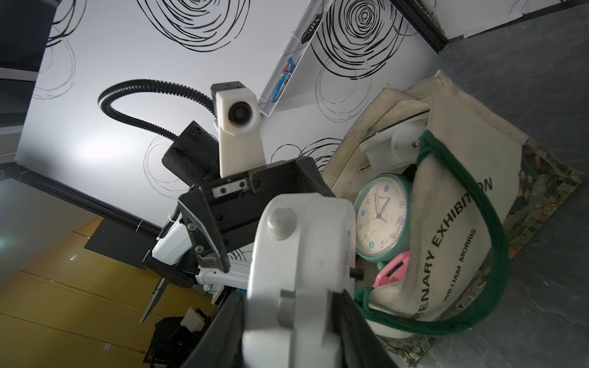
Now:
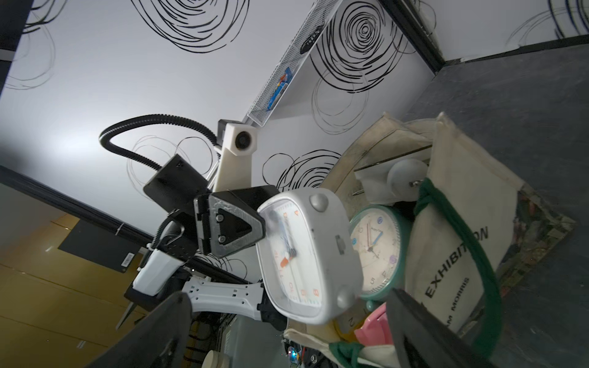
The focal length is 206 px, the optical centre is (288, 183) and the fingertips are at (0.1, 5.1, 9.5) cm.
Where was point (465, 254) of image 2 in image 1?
[469, 204]
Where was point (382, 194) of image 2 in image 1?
[387, 161]
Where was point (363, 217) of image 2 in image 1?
[371, 188]
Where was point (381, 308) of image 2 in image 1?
[390, 264]
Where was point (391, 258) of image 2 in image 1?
[399, 219]
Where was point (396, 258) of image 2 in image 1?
[403, 218]
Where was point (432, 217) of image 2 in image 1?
[434, 167]
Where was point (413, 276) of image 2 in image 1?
[418, 223]
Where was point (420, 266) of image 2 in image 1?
[424, 214]
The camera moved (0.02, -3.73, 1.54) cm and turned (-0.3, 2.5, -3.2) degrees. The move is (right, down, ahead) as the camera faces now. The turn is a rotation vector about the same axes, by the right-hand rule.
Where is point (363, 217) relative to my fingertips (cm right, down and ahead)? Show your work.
In image 1: (371, 188)
Lens distortion: small, but non-square pixels can throw off triangulation
Depth by eye ≈ 33.2 cm
Right of the camera ≈ 12.2 cm
Down from the camera ≈ 5.1 cm
From the fingertips = (right, down, depth) − fingertips = (12.2, 5.1, 33.2) − (0.1, 5.1, 9.5) = (12.1, 0.0, 23.7) cm
If I closed now, would that point be between the fingertips? no
